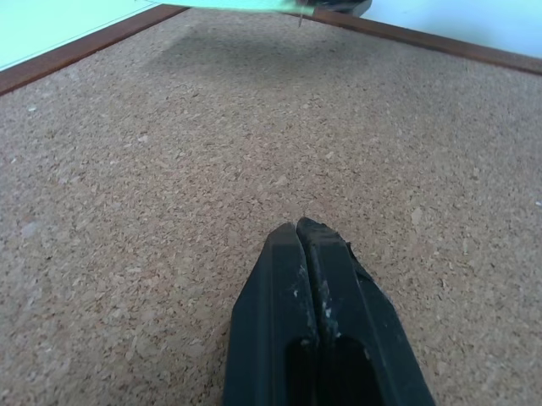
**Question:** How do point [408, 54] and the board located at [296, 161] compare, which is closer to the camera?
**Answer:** the board located at [296, 161]

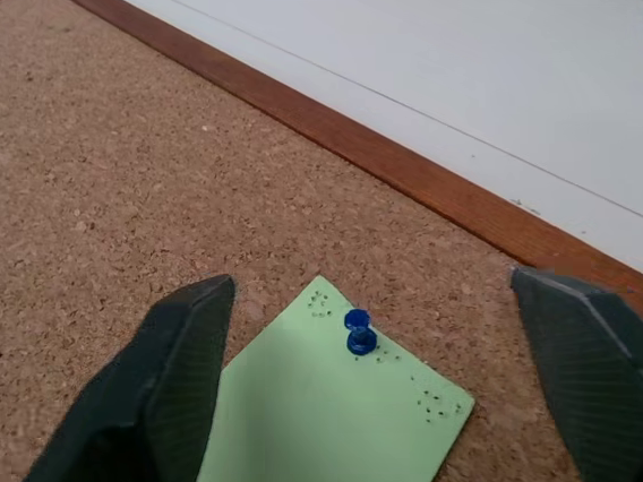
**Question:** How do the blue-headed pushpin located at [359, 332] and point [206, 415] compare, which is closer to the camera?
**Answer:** point [206, 415]

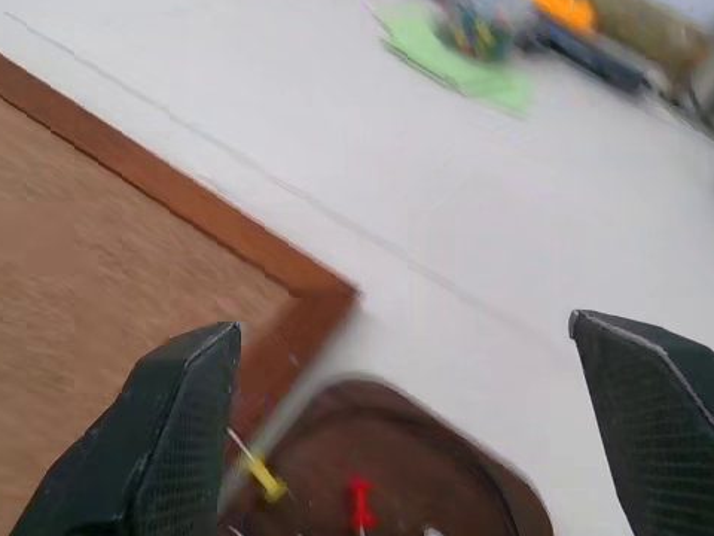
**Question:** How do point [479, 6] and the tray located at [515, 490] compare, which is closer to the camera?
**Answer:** the tray located at [515, 490]

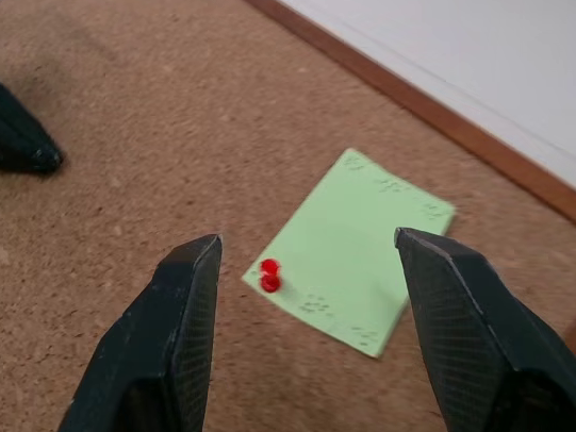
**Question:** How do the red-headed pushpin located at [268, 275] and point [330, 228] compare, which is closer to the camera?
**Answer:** the red-headed pushpin located at [268, 275]

